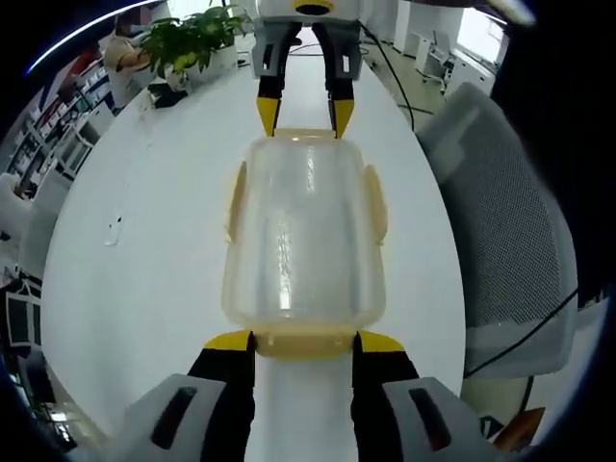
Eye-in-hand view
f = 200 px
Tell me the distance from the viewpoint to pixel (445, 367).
It's about 17.1 cm away.
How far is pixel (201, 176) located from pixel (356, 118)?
Approximately 30.5 cm.
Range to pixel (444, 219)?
That's 24.9 cm.
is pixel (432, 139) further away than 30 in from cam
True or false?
false
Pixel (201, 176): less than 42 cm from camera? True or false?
true
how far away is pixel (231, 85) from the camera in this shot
Approximately 44.3 cm.
